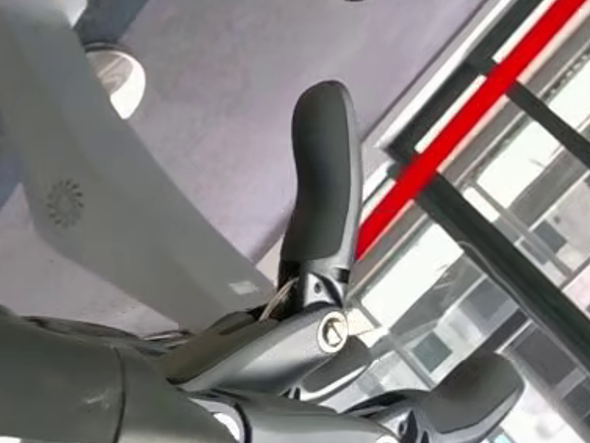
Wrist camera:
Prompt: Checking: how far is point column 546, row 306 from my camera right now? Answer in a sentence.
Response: From the viewpoint of this photo, point column 546, row 306 is 3.38 metres away.

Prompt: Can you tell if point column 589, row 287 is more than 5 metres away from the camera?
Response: No

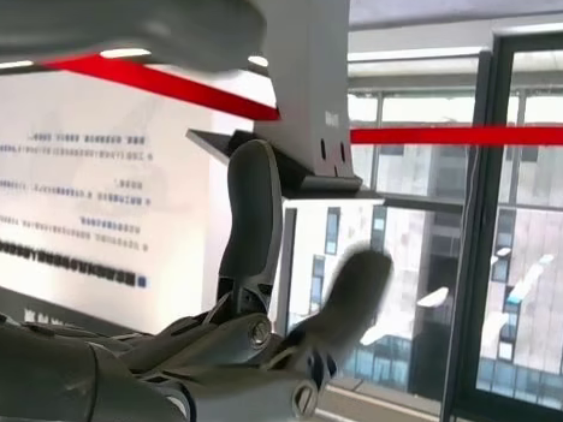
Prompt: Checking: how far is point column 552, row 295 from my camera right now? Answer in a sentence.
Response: From the viewpoint of this photo, point column 552, row 295 is 3.33 metres away.

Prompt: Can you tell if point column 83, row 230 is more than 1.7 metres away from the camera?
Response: Yes

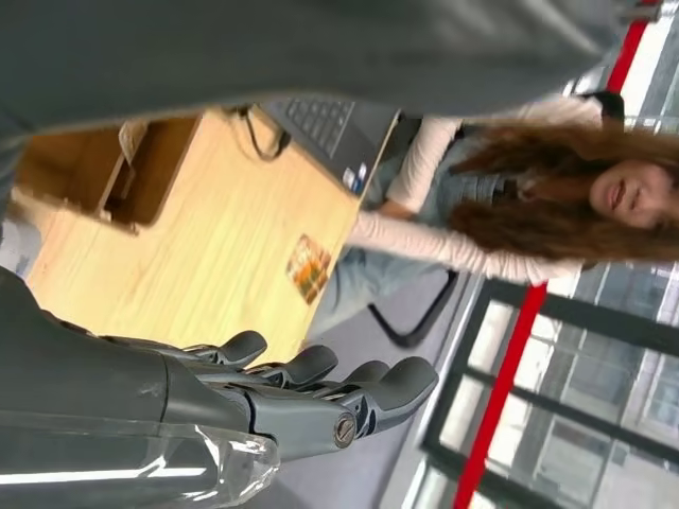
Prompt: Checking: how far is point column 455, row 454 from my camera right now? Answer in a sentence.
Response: From the viewpoint of this photo, point column 455, row 454 is 3.53 metres away.

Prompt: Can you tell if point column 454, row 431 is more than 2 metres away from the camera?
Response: Yes

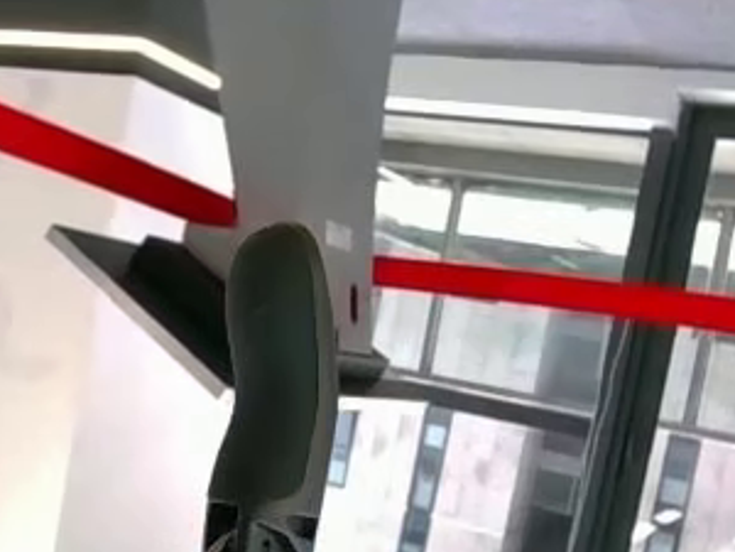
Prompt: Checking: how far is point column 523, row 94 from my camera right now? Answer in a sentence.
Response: From the viewpoint of this photo, point column 523, row 94 is 3.73 metres away.

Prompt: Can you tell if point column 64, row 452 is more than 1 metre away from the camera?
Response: Yes

